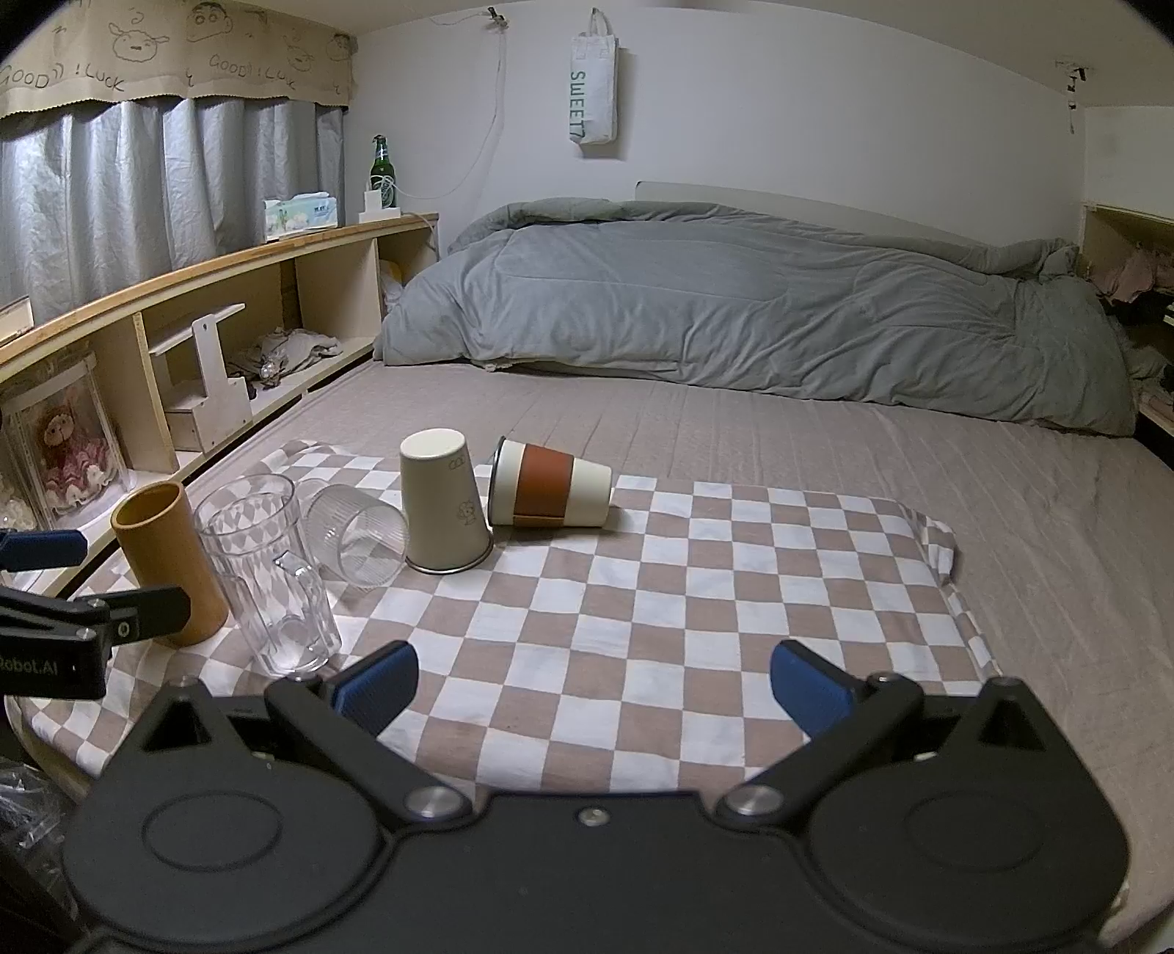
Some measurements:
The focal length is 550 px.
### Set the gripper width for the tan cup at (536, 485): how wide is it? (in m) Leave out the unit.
0.068

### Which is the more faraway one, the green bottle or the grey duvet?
green bottle

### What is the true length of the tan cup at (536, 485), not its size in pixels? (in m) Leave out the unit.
0.104

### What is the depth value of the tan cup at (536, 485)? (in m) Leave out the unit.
0.468

